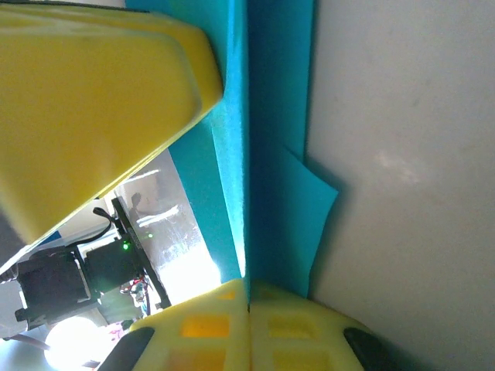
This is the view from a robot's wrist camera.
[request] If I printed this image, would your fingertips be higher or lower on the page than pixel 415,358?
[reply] higher
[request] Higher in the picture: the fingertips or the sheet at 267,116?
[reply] the sheet at 267,116
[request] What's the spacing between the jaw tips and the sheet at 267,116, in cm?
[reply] 6
